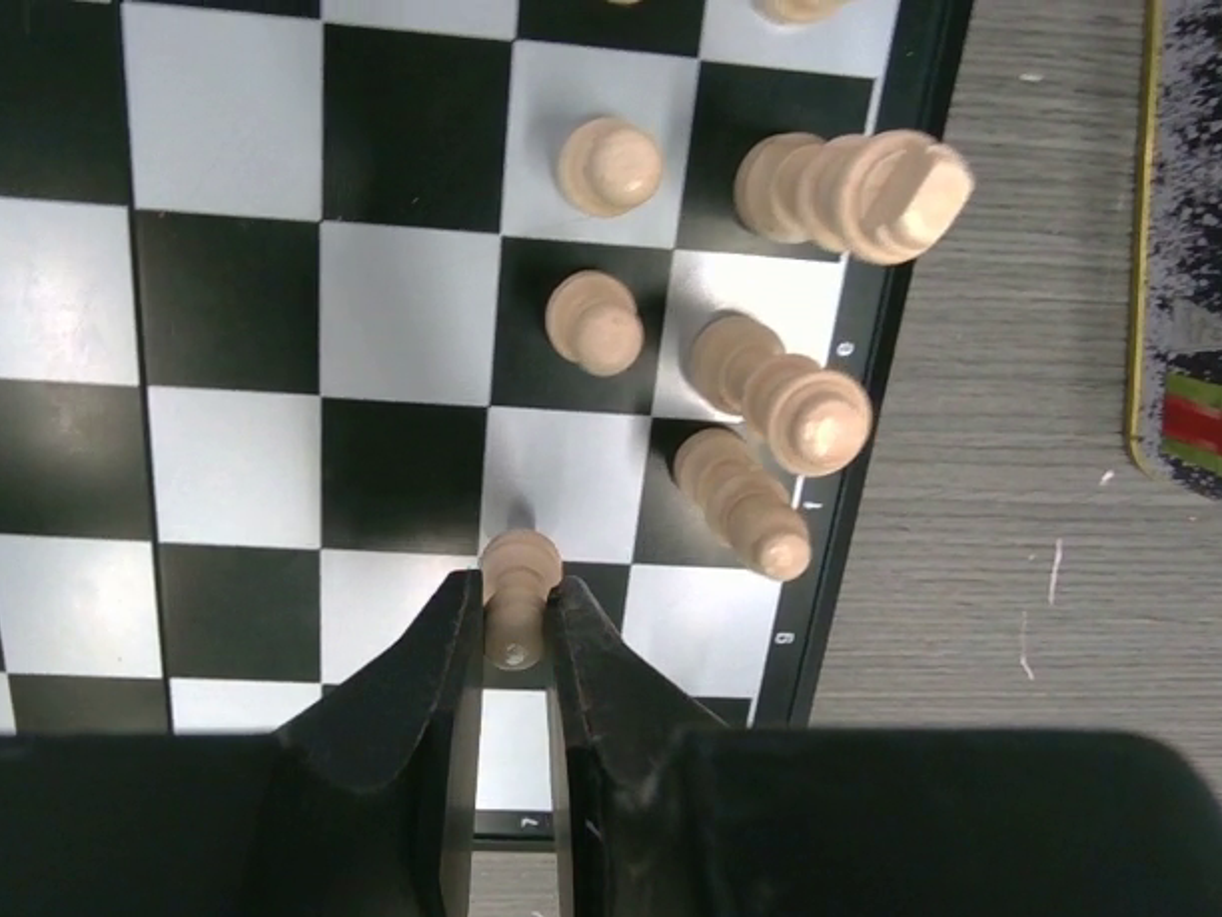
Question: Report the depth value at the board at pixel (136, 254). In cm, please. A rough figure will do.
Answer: Approx. 15 centimeters

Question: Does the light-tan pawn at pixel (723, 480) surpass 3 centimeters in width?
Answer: No

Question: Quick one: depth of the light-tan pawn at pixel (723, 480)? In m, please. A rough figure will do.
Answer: Approx. 0.15 meters

